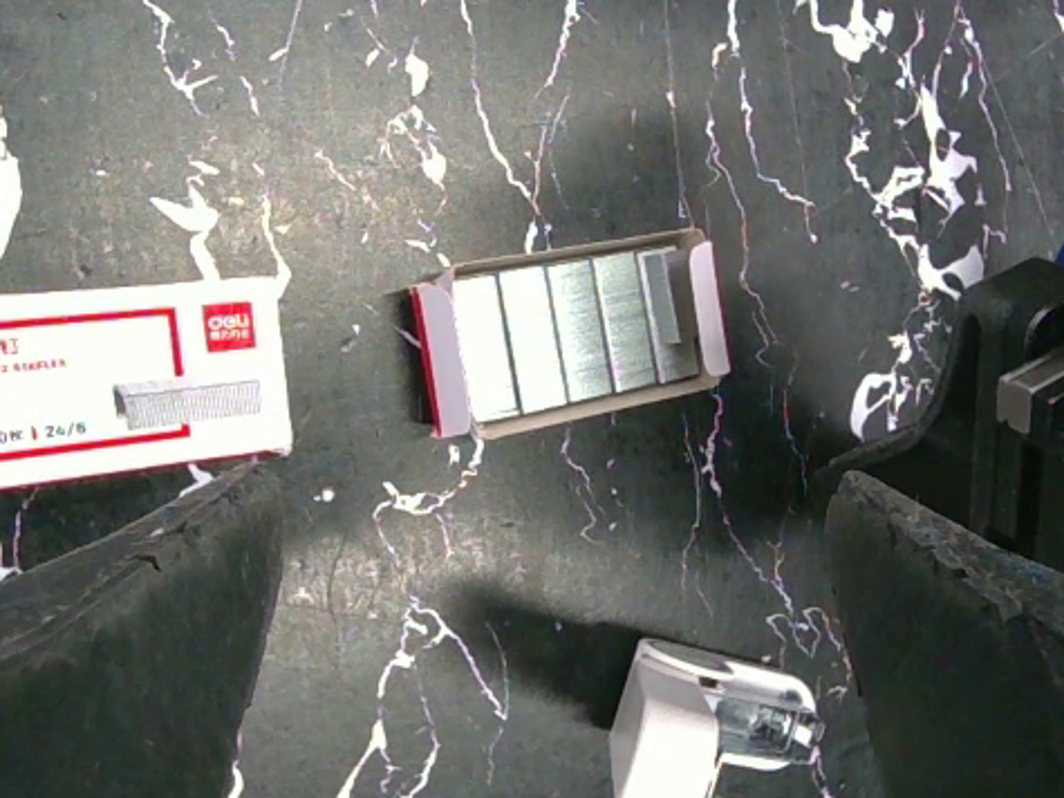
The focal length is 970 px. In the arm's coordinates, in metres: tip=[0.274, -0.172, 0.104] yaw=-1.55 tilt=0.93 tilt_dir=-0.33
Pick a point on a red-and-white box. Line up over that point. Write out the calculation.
Red-and-white box: pixel (79, 384)
Spot straight below the gripper: (395, 442)
Error right in the picture ≈ -0.068 m
Error up in the picture ≈ 0.015 m
Picture right, in the arm's axes = (cos(yaw), sin(yaw)) = (cos(-1.55), sin(-1.55)) = (0.021, -1.000)
Picture up, in the arm's axes = (-sin(yaw), cos(yaw)) = (1.000, 0.021)
Move = error right × picture right + error up × picture up = -0.068 × (0.021, -1.000) + 0.015 × (1.000, 0.021) = (0.014, 0.068) m
New position = tip + move = (0.274, -0.172) + (0.014, 0.068) = (0.288, -0.104) m
Length of the move = √(0.014² + 0.068²) = 0.069 m
Lined up already (within 0.02 m)? 0.069 ≥ 0.02, so no
